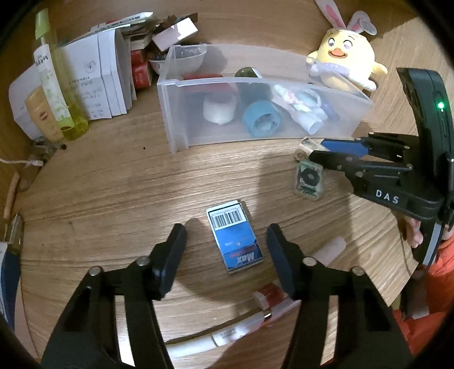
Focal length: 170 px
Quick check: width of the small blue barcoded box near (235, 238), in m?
About 0.027m, judging by the image.
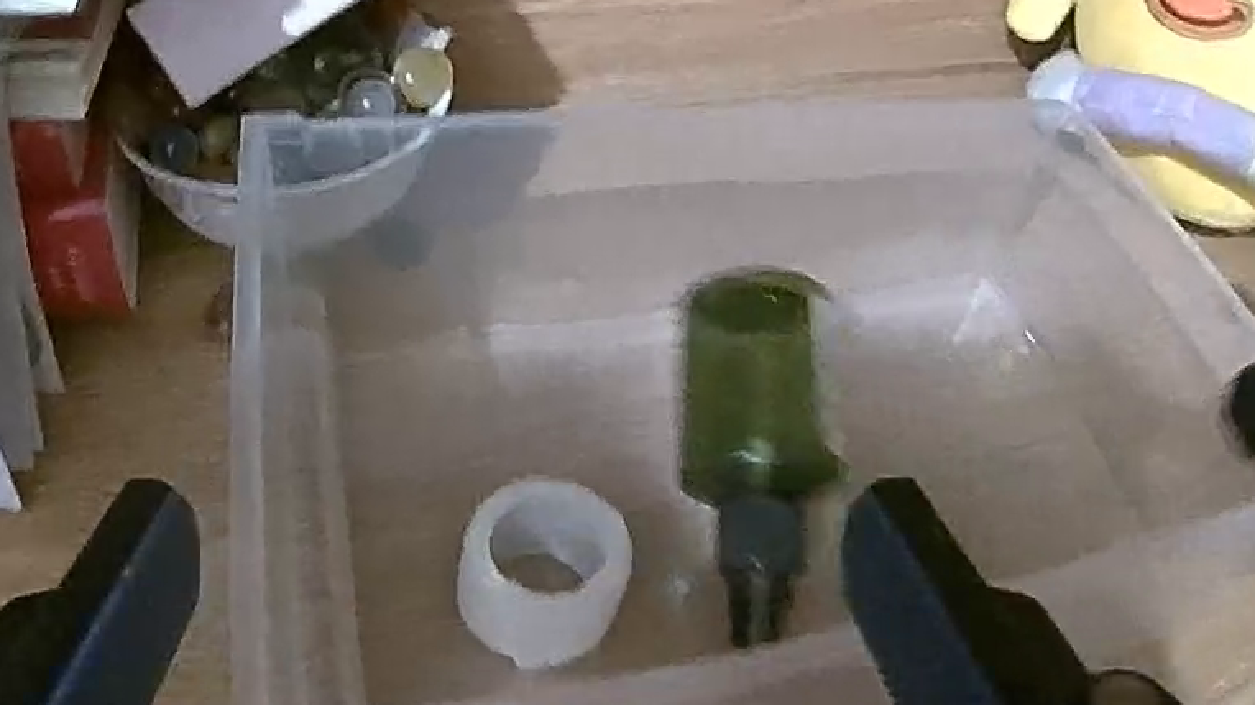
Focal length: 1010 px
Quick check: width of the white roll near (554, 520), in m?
About 0.038m, judging by the image.
